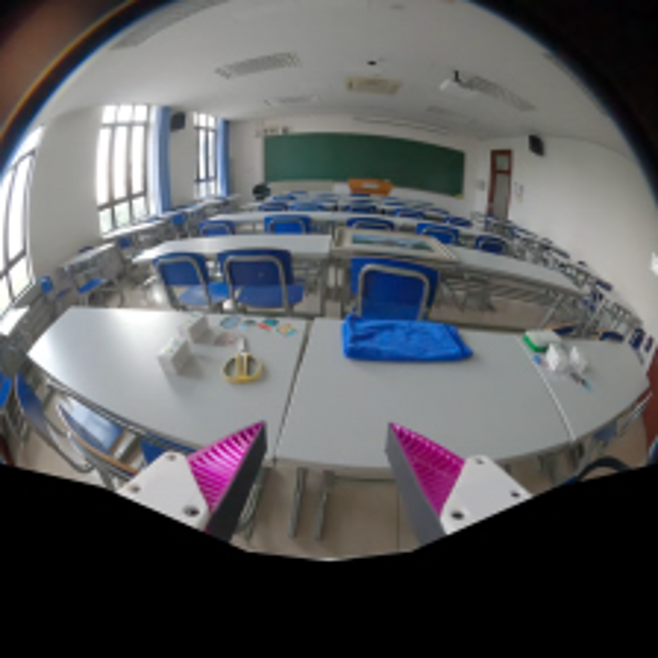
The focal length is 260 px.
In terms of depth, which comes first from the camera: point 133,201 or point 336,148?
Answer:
point 133,201
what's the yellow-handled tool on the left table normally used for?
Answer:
Cutting paper or similar
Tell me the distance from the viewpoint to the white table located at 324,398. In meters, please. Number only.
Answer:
0.45
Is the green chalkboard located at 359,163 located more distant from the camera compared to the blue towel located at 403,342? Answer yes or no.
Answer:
yes
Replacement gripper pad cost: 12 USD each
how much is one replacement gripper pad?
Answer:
One replacement gripper pad costs 12 USD.
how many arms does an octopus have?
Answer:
An octopus has eight arms.
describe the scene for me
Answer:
It's a classroom seen through a wide fisheye lens, with rows of pale tables and blue seats facing a board at the far end. A folded blue cloth, yellow-handled scissors and some small white items sit on the nearest tables. Two gripper fingers with magenta ribbed inner faces reach in from the bottom.
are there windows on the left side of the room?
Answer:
Yes, there are several
